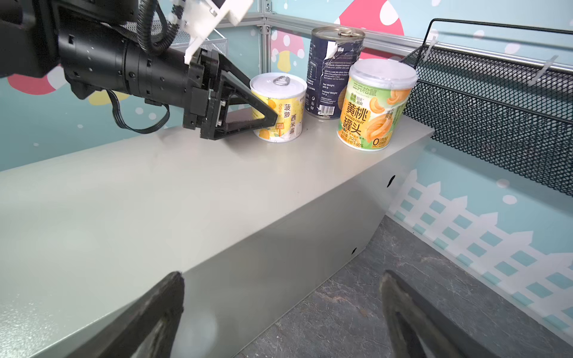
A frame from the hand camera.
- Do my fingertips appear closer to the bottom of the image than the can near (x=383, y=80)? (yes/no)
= Yes
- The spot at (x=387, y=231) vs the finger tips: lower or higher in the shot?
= Higher
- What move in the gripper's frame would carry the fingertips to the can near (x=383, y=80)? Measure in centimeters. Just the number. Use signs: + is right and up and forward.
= [11.3, 7.2, 17.3]
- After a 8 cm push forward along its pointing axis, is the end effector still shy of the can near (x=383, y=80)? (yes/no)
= Yes
